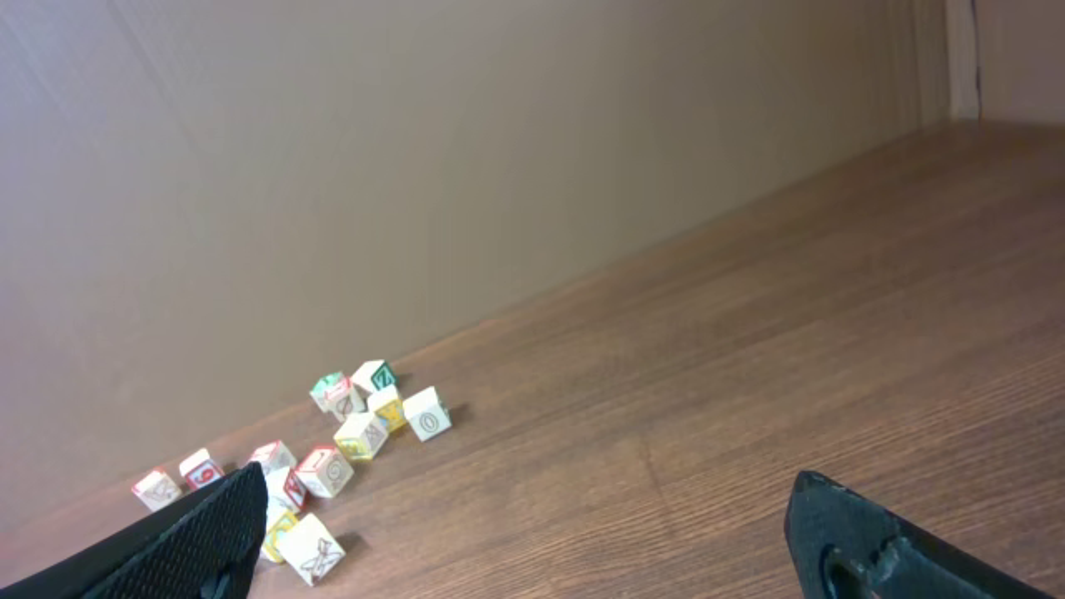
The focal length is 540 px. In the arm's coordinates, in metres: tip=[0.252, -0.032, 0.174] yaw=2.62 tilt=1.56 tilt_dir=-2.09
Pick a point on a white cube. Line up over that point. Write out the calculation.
White cube: at (423, 408)
Spot straight below the gripper: below the picture
Error right in the picture ~ -0.163 m
Error up in the picture ~ 0.306 m
Picture right, in the arm's axes = (cos(yaw), sin(yaw)) = (cos(2.62), sin(2.62)) = (-0.867, 0.498)
Picture up, in the arm's axes = (-sin(yaw), cos(yaw)) = (-0.498, -0.867)
Move = error right * picture right + error up * picture up = -0.163 * (-0.867, 0.498) + 0.306 * (-0.498, -0.867) = (-0.011, -0.346) m
Target = tip + move = (0.252, -0.032) + (-0.011, -0.346) = (0.241, -0.378) m
Length of the move = sqrt((-0.011)**2 + (-0.346)**2) = 0.346 m
Lined up already (within 0.02 m)? 0.346 >= 0.02, so no
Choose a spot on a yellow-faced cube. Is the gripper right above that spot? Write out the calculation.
Yellow-faced cube: at (386, 401)
Spot straight below the gripper: below the picture
Error right in the picture ~ -0.207 m
Error up in the picture ~ 0.336 m
Picture right, in the arm's axes = (cos(yaw), sin(yaw)) = (cos(2.62), sin(2.62)) = (-0.867, 0.498)
Picture up, in the arm's axes = (-sin(yaw), cos(yaw)) = (-0.498, -0.867)
Move = error right * picture right + error up * picture up = -0.207 * (-0.867, 0.498) + 0.336 * (-0.498, -0.867) = (0.012, -0.394) m
Target = tip + move = (0.252, -0.032) + (0.012, -0.394) = (0.264, -0.426) m
Length of the move = sqrt(0.012**2 + (-0.394)**2) = 0.394 m
Lined up (within 0.02 m)? 0.394 >= 0.02, so no
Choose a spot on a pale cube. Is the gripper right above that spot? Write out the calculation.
Pale cube: at (323, 471)
Spot straight below the gripper: below the picture
Error right in the picture ~ -0.253 m
Error up in the picture ~ 0.271 m
Picture right, in the arm's axes = (cos(yaw), sin(yaw)) = (cos(2.62), sin(2.62)) = (-0.867, 0.498)
Picture up, in the arm's axes = (-sin(yaw), cos(yaw)) = (-0.498, -0.867)
Move = error right * picture right + error up * picture up = -0.253 * (-0.867, 0.498) + 0.271 * (-0.498, -0.867) = (0.084, -0.361) m
Target = tip + move = (0.252, -0.032) + (0.084, -0.361) = (0.336, -0.393) m
Length of the move = sqrt(0.084**2 + (-0.361)**2) = 0.371 m
Lined up (within 0.02 m)? 0.371 >= 0.02, so no
